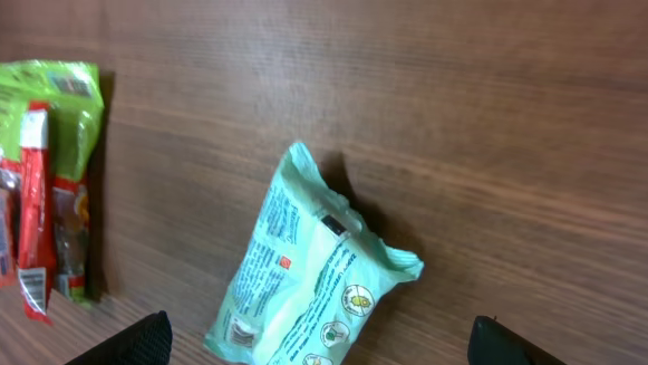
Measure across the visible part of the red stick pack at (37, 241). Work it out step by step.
Physical size ≈ 15.0 cm
Edges: (37, 102), (37, 319)
Size in the image = 319 − 102 = 217 px
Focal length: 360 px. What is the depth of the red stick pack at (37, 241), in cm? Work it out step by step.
Distance = focal length × physical size / size in the image = 360 × 15.0 / 217 = 24.9 cm
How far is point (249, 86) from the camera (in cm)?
19.7
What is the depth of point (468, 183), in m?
0.152
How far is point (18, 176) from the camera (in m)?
0.263
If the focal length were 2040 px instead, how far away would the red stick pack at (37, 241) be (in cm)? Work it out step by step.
Distance = focal length × physical size / size in the image = 2040 × 15.0 / 217 = 141.0 cm
